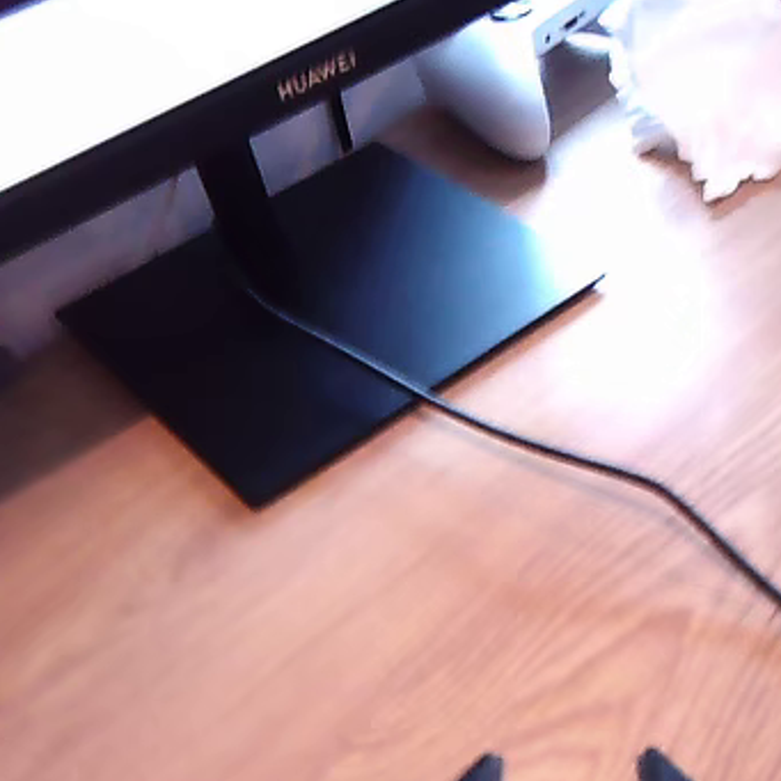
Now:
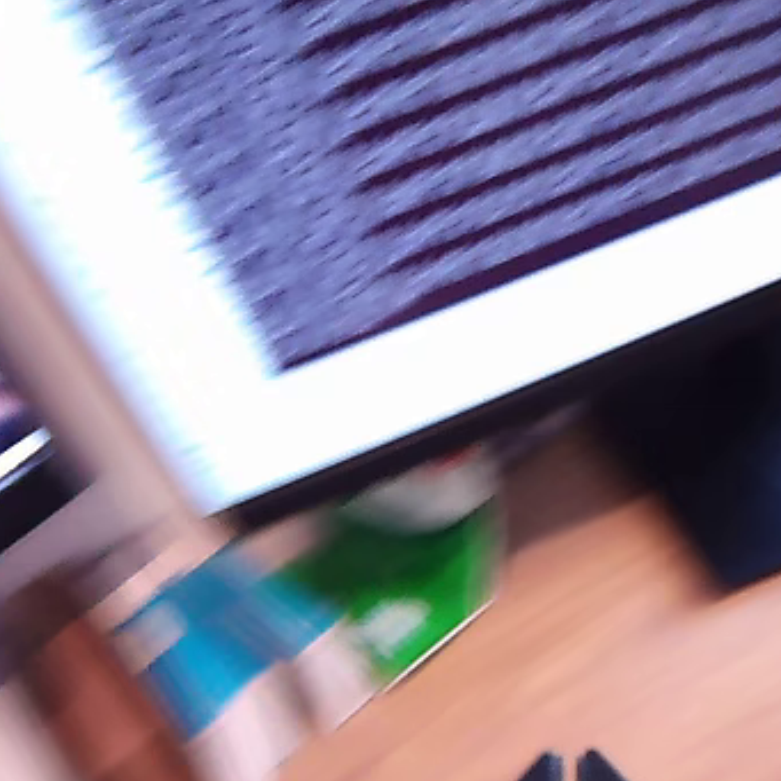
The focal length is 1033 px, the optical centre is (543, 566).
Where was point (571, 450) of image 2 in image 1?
[45, 378]
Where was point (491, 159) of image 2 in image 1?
out of view
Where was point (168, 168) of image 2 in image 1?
out of view
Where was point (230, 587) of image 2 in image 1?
out of view
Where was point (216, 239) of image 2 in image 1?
out of view
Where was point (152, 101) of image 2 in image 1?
out of view
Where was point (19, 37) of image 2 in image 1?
out of view
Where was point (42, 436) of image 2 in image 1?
out of view
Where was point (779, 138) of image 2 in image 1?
out of view
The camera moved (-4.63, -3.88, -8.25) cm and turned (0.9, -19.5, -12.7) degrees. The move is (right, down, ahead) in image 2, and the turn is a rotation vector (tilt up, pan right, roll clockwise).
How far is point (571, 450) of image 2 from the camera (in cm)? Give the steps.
Same point in image 1: (45, 378)
Lens distortion: small
Without the rotation = (45, 378) rotated by (-0.9, 19.5, 12.7) degrees = (474, 352)
Parallax in y = 352 - 450 = -98 px
Pixels from centre = 352 - 566 = -214 px
Depth = (focal length * move down - pixels from centre * move ahead) / parallax = (1033 * (-3.88) - (-214) * (-8.25)) / (-98) = (-4008.04 - 1765.5) / (-98) = -5773.54 / (-98) = 58.9 cm
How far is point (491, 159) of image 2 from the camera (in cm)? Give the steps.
Same point in image 1: out of view, so can't triangulate
Depth: about 37.2 cm
